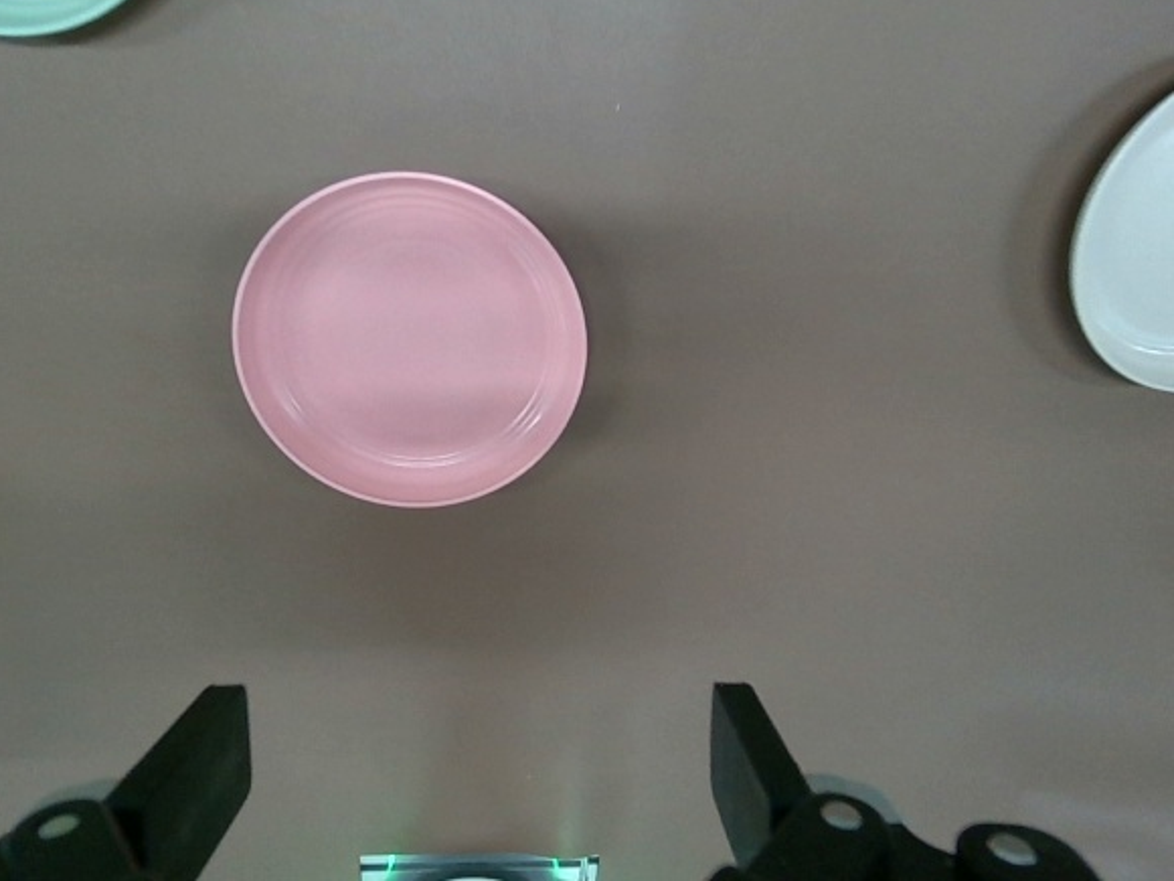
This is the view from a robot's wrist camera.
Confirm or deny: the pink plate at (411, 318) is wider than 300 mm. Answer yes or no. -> no
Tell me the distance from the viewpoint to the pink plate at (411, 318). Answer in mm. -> Depth: 460 mm.
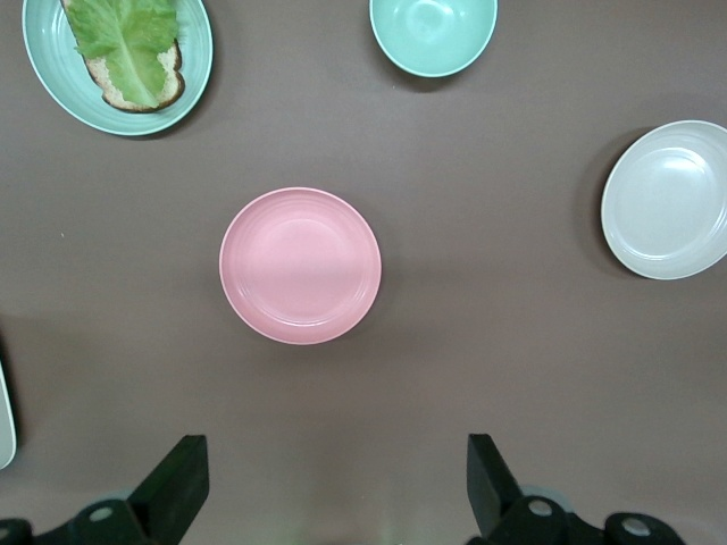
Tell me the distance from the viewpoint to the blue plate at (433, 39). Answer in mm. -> Depth: 497 mm.
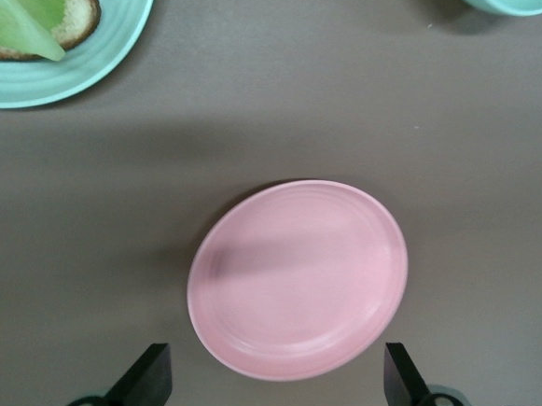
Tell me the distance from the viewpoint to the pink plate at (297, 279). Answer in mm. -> Depth: 340 mm.
